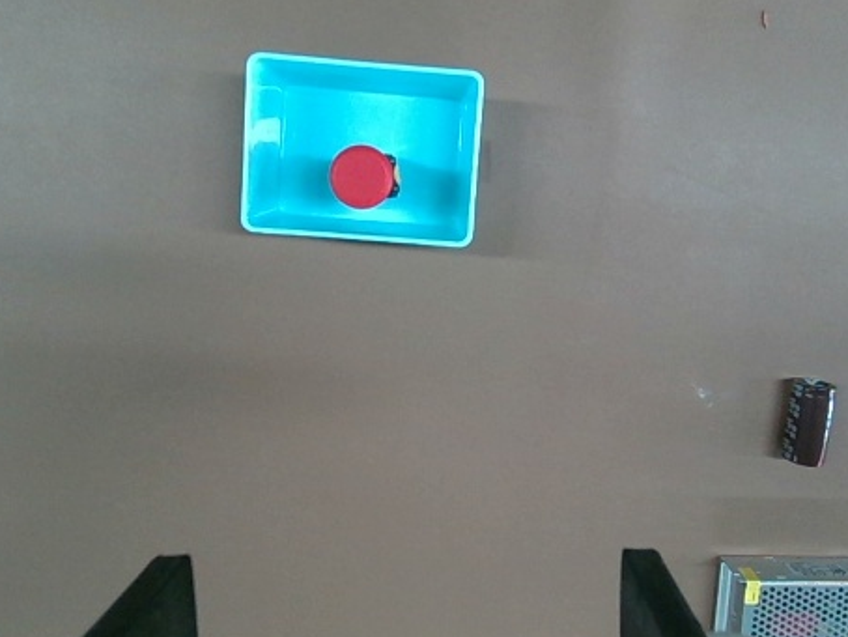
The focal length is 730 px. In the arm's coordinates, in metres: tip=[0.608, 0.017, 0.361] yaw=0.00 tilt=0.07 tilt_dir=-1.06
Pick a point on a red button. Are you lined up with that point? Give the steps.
Red button: at (359, 178)
Going straight down, the gripper lands at: (427, 307)
Gap right in the picture ≈ -0.038 m
Gap up in the picture ≈ 0.092 m
Picture right, in the arm's axes = (cos(yaw), sin(yaw)) = (cos(0.00), sin(0.00)) = (1.000, 0.000)
Picture up, in the arm's axes = (-sin(yaw), cos(yaw)) = (0.000, 1.000)
Move = gap right × picture right + gap up × picture up = -0.038 × (1.000, 0.000) + 0.092 × (0.000, 1.000) = (-0.038, 0.092) m
New position = tip + move = (0.608, 0.017) + (-0.038, 0.092) = (0.570, 0.109) m
Distance to move = √((-0.038)² + 0.092²) = 0.100 m
Lined up (within 0.02 m)? 0.100 ≥ 0.02, so no
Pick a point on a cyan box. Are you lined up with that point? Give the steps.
Cyan box: at (269, 120)
Going straight down, the gripper lands at: (427, 307)
Gap right in the picture ≈ -0.101 m
Gap up in the picture ≈ 0.132 m
Picture right, in the arm's axes = (cos(yaw), sin(yaw)) = (cos(0.00), sin(0.00)) = (1.000, 0.000)
Picture up, in the arm's axes = (-sin(yaw), cos(yaw)) = (0.000, 1.000)
Move = gap right × picture right + gap up × picture up = -0.101 × (1.000, 0.000) + 0.132 × (0.000, 1.000) = (-0.101, 0.132) m
New position = tip + move = (0.608, 0.017) + (-0.101, 0.132) = (0.507, 0.149) m
Distance to move = √((-0.101)² + 0.132²) = 0.166 m
Lined up (within 0.02 m)? 0.166 ≥ 0.02, so no
